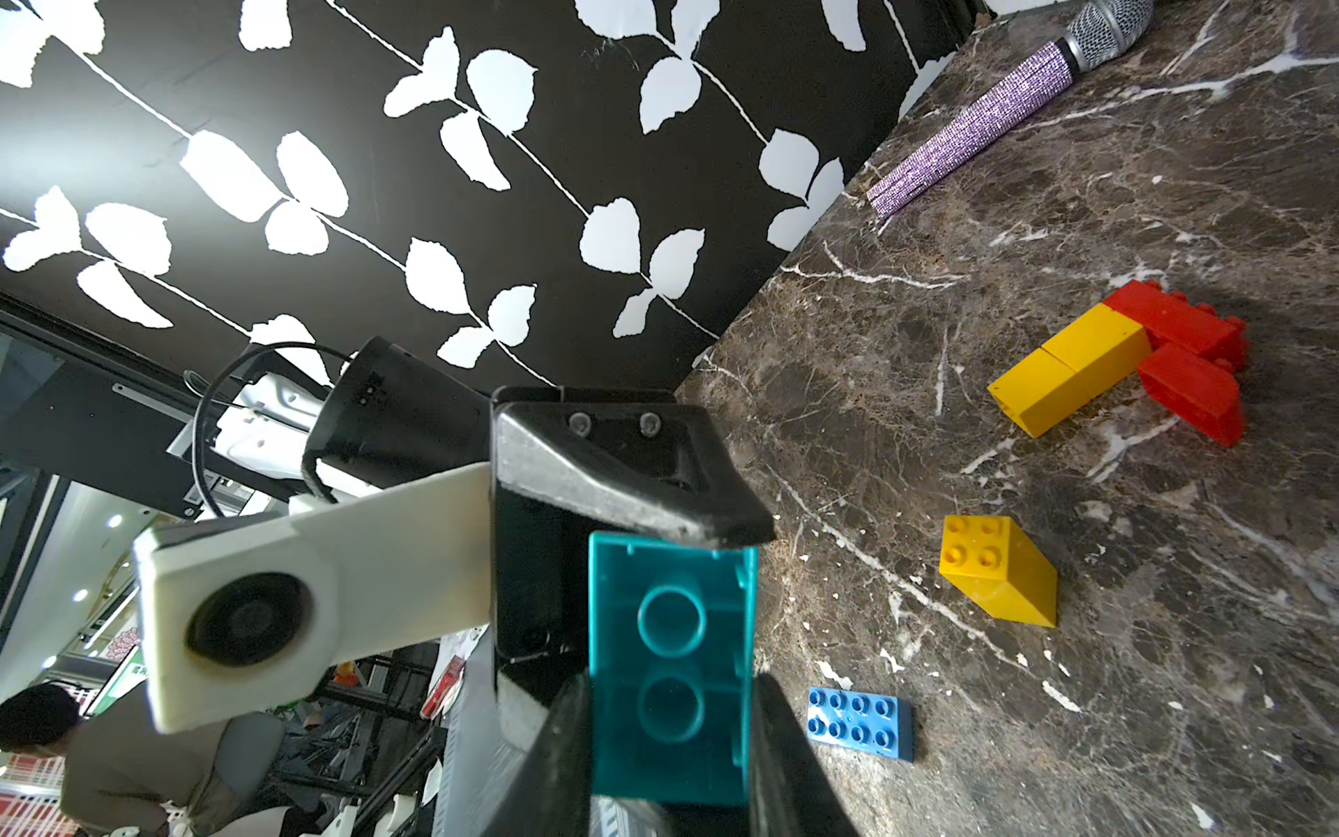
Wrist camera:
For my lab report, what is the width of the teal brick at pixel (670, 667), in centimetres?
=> 3 centimetres
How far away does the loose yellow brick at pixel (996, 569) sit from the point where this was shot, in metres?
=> 0.24 metres
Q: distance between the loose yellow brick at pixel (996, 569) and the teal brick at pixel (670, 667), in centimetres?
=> 22 centimetres
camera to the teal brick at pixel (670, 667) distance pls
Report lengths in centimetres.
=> 9 centimetres
